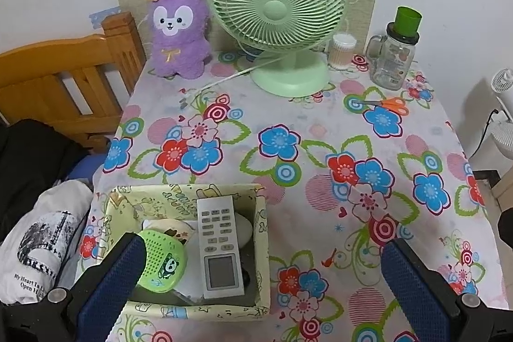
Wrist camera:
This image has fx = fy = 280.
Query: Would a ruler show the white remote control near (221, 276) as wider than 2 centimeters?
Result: Yes.
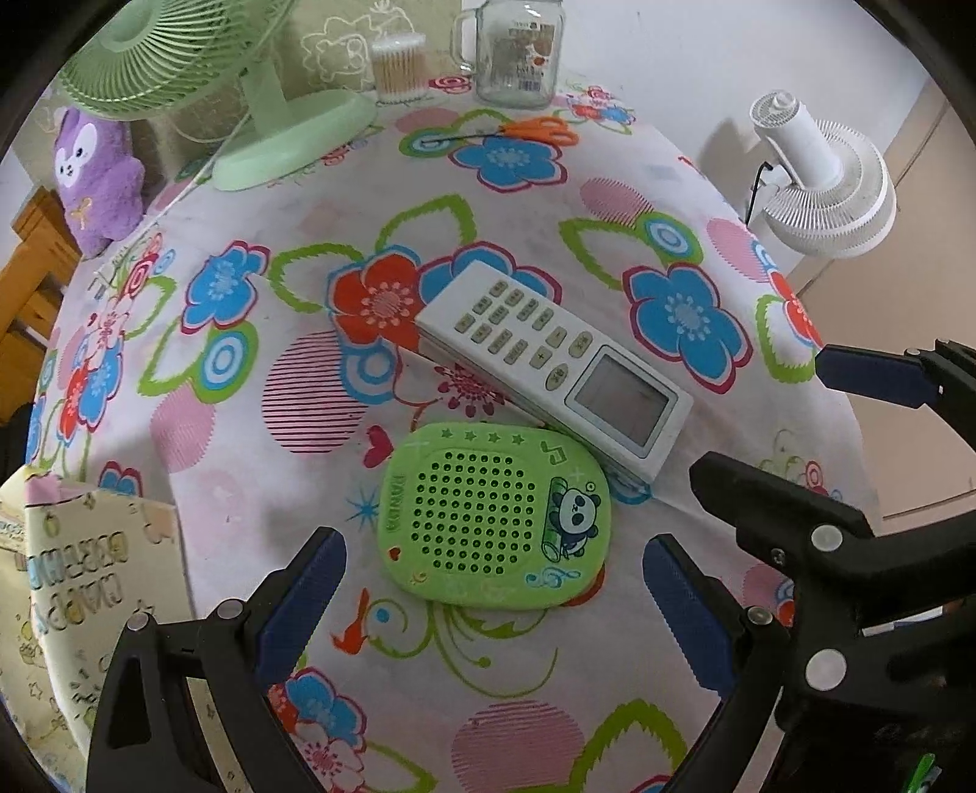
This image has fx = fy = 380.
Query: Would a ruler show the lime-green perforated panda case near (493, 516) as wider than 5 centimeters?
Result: Yes.
